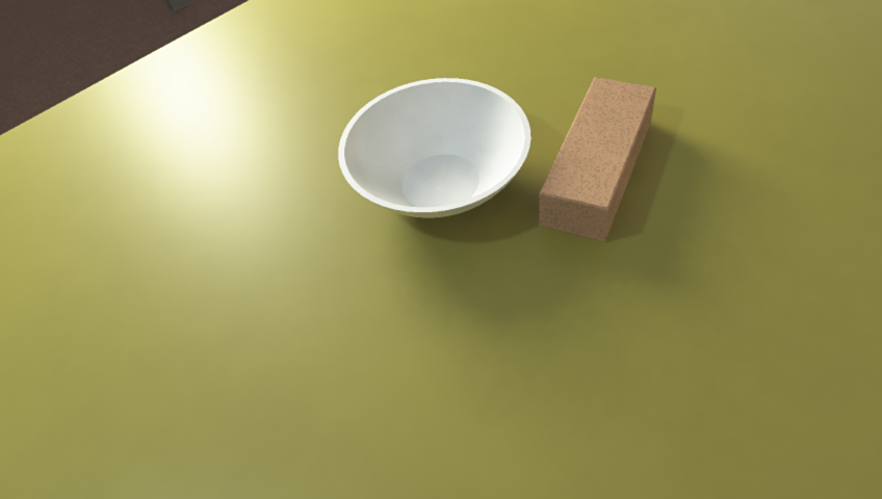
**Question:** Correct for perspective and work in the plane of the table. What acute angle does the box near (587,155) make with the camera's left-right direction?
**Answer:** 66°.

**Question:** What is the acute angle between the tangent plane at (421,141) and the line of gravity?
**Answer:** 45°.

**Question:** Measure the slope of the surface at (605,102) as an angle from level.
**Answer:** 0°.

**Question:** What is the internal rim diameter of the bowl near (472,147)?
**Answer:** 9 cm.

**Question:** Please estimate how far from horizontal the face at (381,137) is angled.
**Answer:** 50°.

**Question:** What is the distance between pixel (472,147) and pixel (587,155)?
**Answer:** 6 cm.

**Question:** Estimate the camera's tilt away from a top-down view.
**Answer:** 39°.

